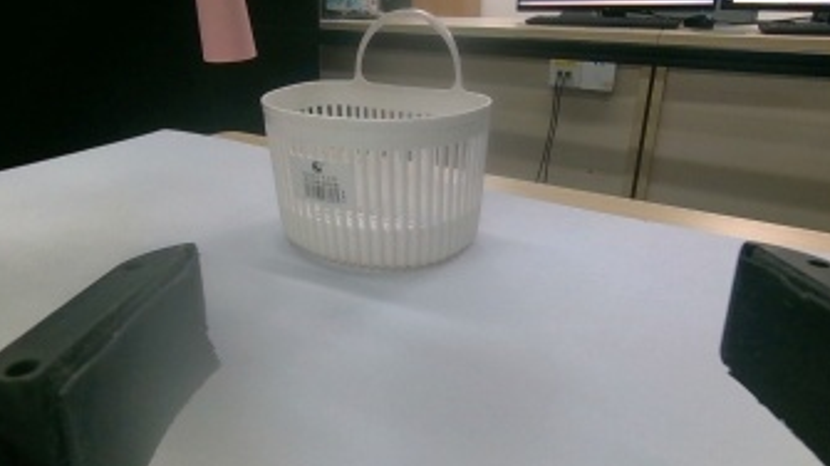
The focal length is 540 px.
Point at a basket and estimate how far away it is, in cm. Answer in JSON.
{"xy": [377, 145], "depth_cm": 31.2}
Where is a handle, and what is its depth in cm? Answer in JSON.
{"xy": [417, 13], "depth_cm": 39.0}
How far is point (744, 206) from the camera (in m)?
1.40
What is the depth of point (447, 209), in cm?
34.5
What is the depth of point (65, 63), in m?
1.06
